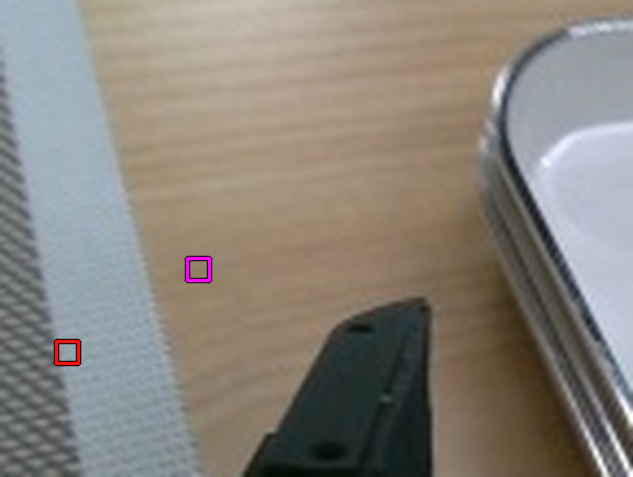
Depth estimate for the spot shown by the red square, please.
around 14.6 centimetres
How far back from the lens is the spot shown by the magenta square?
around 15.7 centimetres
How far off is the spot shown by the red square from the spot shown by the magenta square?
around 2.3 centimetres
